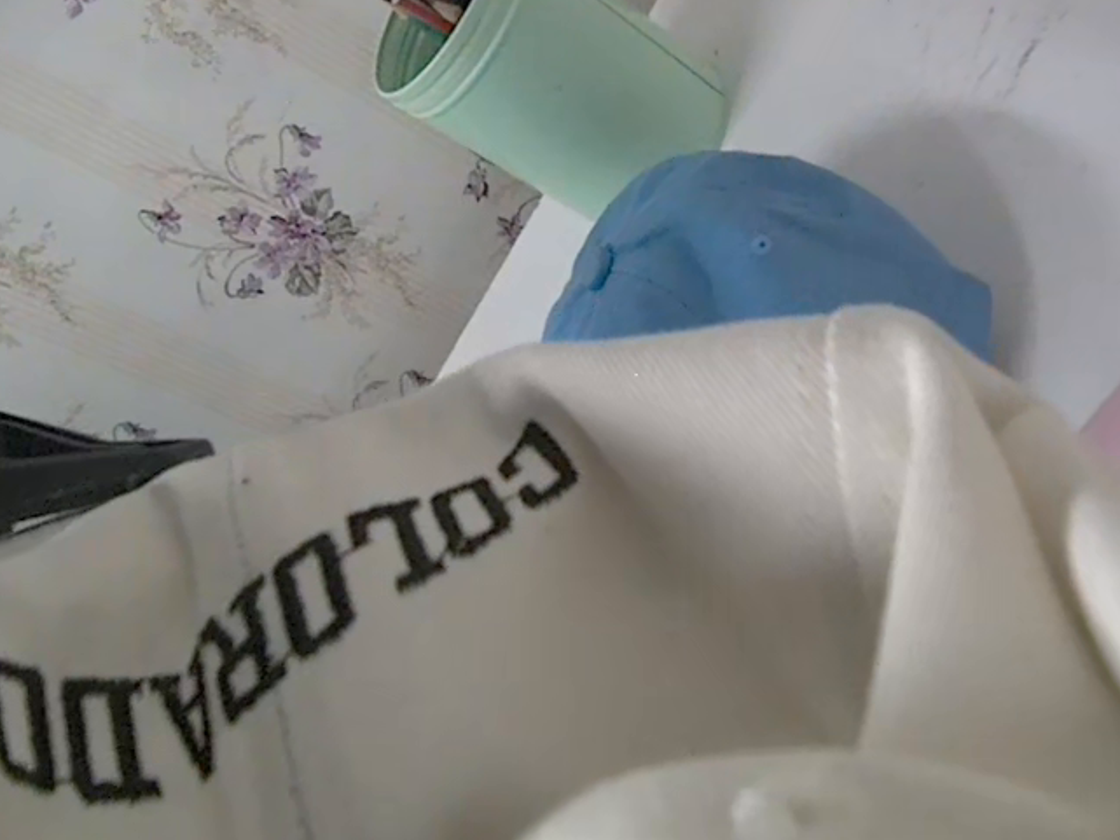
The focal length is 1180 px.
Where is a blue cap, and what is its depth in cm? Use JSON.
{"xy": [736, 234], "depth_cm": 40.8}
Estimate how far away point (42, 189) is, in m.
0.697
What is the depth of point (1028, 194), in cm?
45.0
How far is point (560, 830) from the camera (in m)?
0.084
